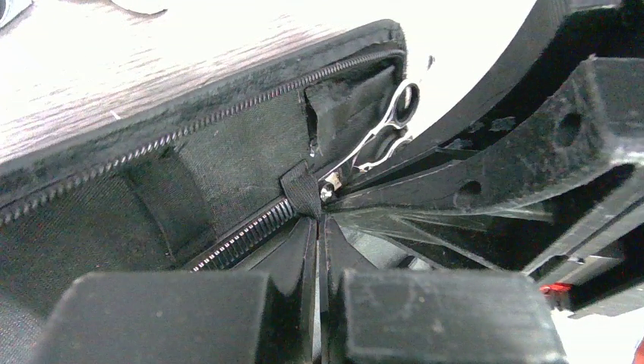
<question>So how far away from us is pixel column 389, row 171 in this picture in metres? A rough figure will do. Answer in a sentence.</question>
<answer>The camera's distance to pixel column 389, row 171 comes out to 0.14 m.</answer>
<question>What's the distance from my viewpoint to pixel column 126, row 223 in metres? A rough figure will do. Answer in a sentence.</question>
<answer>The depth at pixel column 126, row 223 is 0.13 m.</answer>
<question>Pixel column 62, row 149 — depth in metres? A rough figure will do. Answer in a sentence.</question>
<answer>From the lens, pixel column 62, row 149 is about 0.11 m away.</answer>
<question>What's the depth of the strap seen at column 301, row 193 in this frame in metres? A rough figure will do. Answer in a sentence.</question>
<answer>The camera's distance to the strap seen at column 301, row 193 comes out to 0.15 m.</answer>
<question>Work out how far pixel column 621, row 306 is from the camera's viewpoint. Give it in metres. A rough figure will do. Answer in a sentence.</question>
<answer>The camera's distance to pixel column 621, row 306 comes out to 0.10 m.</answer>
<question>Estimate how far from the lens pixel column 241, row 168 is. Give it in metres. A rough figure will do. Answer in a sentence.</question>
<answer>Pixel column 241, row 168 sits 0.15 m from the camera.</answer>
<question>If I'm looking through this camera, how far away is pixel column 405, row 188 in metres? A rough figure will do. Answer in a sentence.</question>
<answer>From the viewpoint of this photo, pixel column 405, row 188 is 0.12 m away.</answer>
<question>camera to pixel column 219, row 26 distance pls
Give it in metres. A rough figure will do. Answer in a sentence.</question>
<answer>Measured from the camera, pixel column 219, row 26 is 0.14 m away.</answer>
